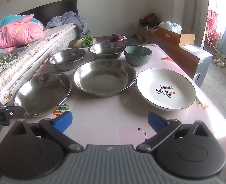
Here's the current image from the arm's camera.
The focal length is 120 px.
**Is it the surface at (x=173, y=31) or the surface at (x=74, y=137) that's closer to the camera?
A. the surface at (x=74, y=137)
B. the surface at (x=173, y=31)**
A. the surface at (x=74, y=137)

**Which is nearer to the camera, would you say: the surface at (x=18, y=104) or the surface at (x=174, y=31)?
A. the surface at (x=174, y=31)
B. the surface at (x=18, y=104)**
B. the surface at (x=18, y=104)

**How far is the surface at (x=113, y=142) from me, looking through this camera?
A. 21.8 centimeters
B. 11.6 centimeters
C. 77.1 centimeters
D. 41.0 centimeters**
A. 21.8 centimeters

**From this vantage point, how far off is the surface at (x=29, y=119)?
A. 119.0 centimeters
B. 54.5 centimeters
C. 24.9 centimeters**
C. 24.9 centimeters

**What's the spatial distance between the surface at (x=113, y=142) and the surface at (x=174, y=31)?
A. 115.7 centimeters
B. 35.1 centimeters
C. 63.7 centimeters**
A. 115.7 centimeters

